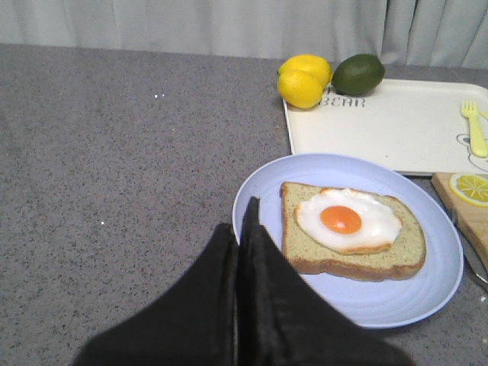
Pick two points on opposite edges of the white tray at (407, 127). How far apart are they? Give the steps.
Physical size ≈ 28.2 cm
Edges: (287, 126), (467, 126)
Size in the image = 467 - 287 = 180 px
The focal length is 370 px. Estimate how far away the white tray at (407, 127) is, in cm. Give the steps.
Distance = focal length · physical size / size in the image = 370 · 28.2 / 180 = 58.0 cm
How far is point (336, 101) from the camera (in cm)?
62.8
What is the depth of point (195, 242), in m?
0.387
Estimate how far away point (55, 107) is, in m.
0.571
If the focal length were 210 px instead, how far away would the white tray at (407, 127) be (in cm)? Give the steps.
Distance = focal length · physical size / size in the image = 210 · 28.2 / 180 = 32.9 cm
